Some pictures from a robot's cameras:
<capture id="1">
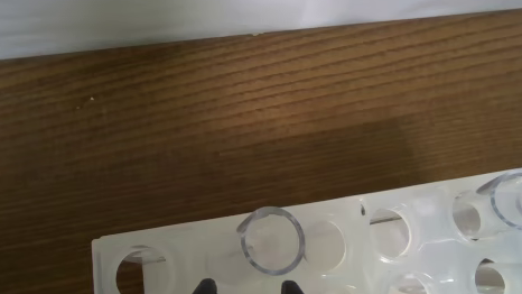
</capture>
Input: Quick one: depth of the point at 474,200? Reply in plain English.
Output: The distance from the camera to the point at 474,200 is 139mm.
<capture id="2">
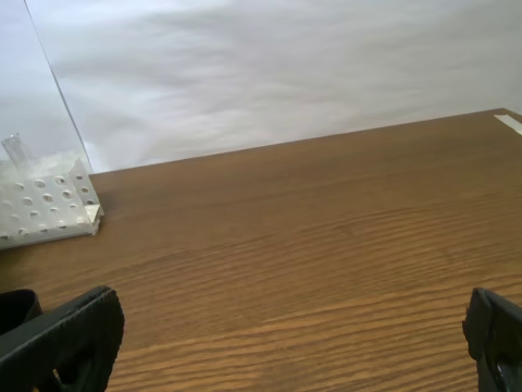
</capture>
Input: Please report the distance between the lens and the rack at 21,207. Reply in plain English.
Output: Seen from the camera, the rack at 21,207 lies at a depth of 449mm.
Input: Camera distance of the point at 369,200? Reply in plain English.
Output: Seen from the camera, the point at 369,200 lies at a depth of 453mm.
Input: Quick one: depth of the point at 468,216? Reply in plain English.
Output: In this image, the depth of the point at 468,216 is roughly 399mm.
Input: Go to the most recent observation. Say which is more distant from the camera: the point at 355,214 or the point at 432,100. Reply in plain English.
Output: Given the point at 355,214 and the point at 432,100, the farther one from the lens is the point at 432,100.
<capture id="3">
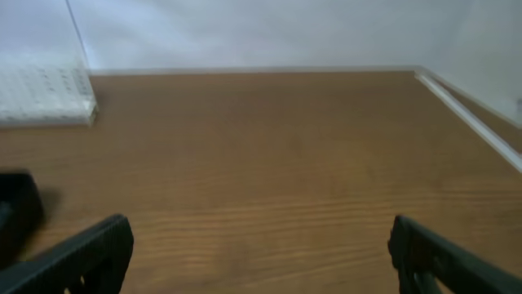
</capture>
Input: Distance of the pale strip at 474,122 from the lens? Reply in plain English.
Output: In camera coordinates, the pale strip at 474,122 has a depth of 483mm.
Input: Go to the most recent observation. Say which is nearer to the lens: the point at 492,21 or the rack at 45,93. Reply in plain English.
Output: In the depth comparison of the point at 492,21 and the rack at 45,93, the closer one is the rack at 45,93.
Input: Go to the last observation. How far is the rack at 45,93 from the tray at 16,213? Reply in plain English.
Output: The segment joining the rack at 45,93 and the tray at 16,213 has a length of 219mm.
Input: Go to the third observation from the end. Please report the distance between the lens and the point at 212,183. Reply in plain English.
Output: Looking through the camera, the point at 212,183 is about 221mm away.
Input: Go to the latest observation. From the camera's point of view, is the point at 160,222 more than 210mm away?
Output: yes
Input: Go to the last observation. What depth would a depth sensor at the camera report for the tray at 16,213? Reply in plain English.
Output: The tray at 16,213 appears at a camera distance of 232mm.
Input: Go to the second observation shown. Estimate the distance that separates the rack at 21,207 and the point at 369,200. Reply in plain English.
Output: Going straight from the rack at 21,207 to the point at 369,200 covers 428mm.
